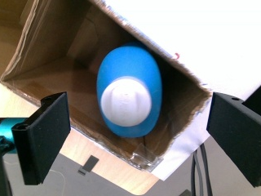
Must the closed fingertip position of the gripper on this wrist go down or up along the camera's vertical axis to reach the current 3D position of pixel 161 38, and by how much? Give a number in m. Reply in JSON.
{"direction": "up", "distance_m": 0.103}

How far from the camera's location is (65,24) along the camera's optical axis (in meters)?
0.208

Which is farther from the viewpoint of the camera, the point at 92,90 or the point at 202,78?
the point at 202,78

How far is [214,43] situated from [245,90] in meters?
0.101

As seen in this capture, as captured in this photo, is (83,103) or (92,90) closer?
(83,103)

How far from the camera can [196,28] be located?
0.281 meters

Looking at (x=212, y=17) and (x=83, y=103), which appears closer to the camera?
(x=83, y=103)

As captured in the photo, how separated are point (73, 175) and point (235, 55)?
1.177 m

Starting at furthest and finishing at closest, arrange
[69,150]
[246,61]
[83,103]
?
[69,150]
[246,61]
[83,103]

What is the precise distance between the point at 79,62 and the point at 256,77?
302 mm

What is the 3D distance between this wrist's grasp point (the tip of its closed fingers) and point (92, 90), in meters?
0.143

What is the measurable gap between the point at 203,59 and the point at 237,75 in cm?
6.5

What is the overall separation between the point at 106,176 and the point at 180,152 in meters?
0.187

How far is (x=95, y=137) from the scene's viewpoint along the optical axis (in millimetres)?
160

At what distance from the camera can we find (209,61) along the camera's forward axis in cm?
29.7

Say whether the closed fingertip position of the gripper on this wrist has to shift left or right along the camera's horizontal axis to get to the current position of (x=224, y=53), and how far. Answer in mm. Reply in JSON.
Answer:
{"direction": "right", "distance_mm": 148}

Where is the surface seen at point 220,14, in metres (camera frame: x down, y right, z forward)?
(-0.128, 0.137, 0.274)

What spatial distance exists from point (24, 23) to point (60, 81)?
15.3 centimetres

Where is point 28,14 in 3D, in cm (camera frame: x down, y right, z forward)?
(-13.6, -16.6, 27.8)

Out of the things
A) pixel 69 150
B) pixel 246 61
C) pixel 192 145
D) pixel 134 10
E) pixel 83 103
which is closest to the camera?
pixel 83 103

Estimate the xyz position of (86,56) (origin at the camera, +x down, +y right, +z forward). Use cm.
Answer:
(-7.2, -7.6, 30.6)

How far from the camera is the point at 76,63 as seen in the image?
0.300 meters

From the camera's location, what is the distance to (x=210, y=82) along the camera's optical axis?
30.8cm

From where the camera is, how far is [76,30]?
0.280 meters

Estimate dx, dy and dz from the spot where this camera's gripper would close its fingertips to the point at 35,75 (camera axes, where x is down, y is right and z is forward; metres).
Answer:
(-0.031, -0.104, 0.066)

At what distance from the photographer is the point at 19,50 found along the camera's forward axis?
0.444 feet

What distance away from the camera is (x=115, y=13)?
0.417ft
